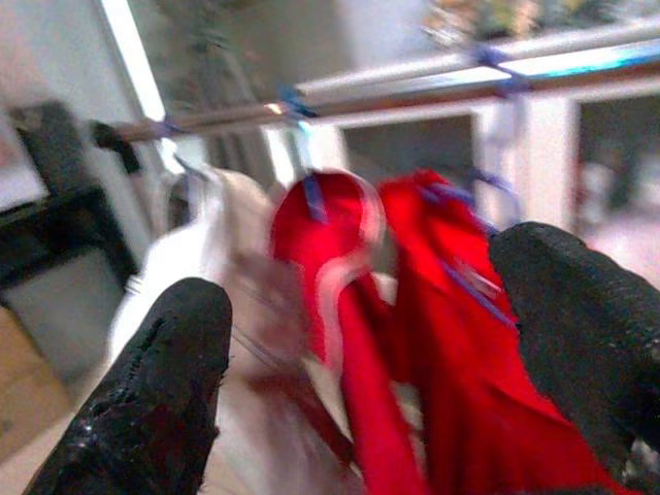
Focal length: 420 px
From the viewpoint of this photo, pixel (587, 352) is 6.7 centimetres away.
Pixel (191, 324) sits 8.0 centimetres from the camera.
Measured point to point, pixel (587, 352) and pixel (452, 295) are 21.5 centimetres apart.
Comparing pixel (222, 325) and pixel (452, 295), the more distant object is pixel (452, 295).
